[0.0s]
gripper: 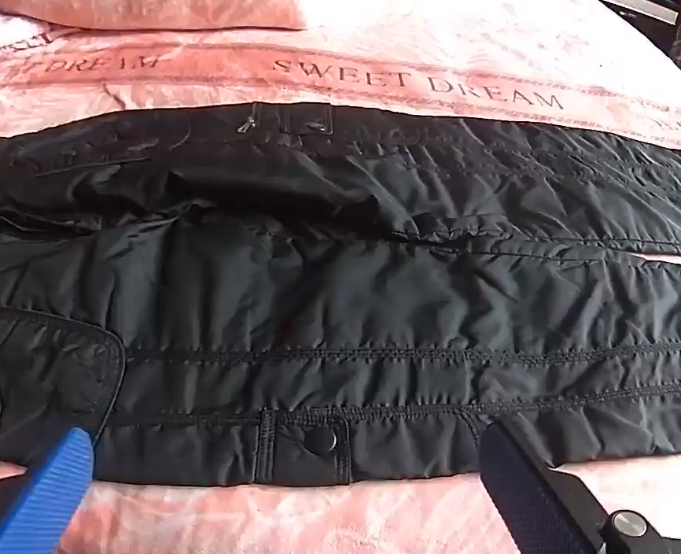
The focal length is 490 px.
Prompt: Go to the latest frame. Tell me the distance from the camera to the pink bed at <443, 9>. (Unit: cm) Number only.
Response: 82.5

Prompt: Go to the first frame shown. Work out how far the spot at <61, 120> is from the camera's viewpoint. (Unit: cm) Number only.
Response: 51.8

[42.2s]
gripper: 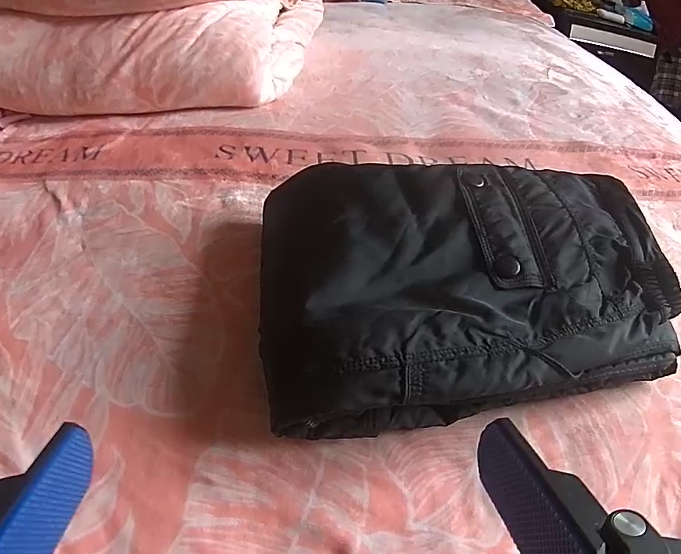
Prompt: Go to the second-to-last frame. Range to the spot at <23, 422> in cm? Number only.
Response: 26.4

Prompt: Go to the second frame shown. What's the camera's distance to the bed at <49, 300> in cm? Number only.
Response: 38.7

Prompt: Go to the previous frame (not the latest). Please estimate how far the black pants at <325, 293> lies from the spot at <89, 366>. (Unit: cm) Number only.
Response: 18.0

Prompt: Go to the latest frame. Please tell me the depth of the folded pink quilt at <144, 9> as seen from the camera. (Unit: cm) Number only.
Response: 60.8

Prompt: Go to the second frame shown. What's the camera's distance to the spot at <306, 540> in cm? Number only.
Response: 26.1

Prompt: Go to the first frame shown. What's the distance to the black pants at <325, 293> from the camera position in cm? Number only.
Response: 35.7

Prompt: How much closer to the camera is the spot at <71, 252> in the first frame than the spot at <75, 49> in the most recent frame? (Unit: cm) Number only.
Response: 26.6

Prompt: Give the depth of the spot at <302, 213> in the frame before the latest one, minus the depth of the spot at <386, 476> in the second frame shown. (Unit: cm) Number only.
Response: 10.4

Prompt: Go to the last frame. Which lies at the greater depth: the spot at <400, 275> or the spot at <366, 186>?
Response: spot at <366, 186>

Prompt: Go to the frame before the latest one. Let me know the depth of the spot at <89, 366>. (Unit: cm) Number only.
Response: 29.8

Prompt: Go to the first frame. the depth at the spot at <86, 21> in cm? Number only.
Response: 66.9

